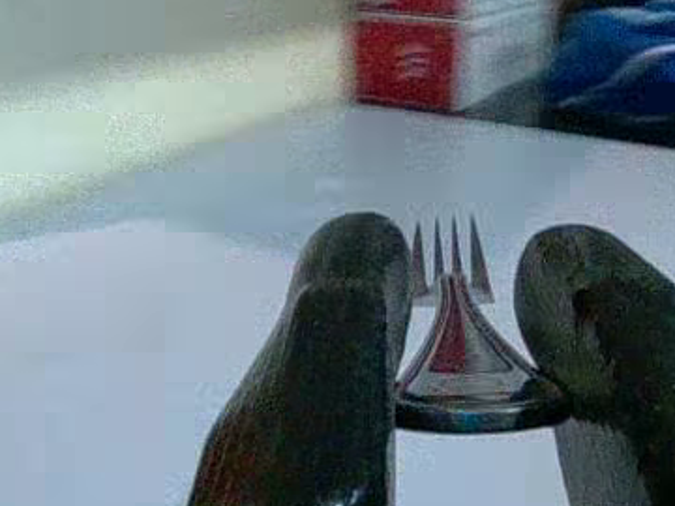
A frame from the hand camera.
Estimate, in the real 3D scene, the distance from the surface at (587, 55) to the surface at (559, 81). Use mm.
Answer: 47
Looking at this photo, what's the depth of the surface at (409, 68), in mm?
Answer: 849
What depth would a depth sensor at the camera report for the fork, in mm?
Answer: 99
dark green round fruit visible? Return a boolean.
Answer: false
